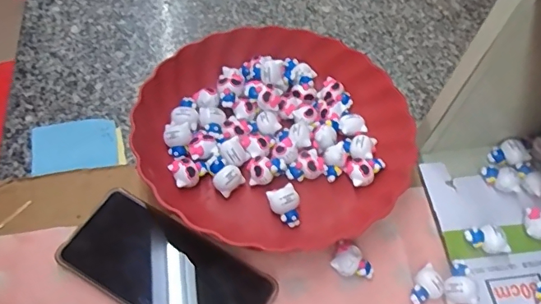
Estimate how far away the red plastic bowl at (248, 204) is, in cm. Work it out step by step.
Endpoints: (129, 139), (415, 139)
Real span ≈ 27.0 cm
Span in the image = 415 − 129 = 286 px
Focal length ≈ 490 px
Distance from the camera = focal length × real span / span in the image = 490 × 27.0 / 286 = 46.3 cm
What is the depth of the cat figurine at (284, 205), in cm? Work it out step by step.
Endpoints: (279, 188), (294, 227)
Real span ≈ 3.6 cm
Span in the image = √((294 − 279)² + (227 − 188)²) = 42 px
Distance from the camera = focal length × real span / span in the image = 490 × 3.6 / 42 = 42.0 cm
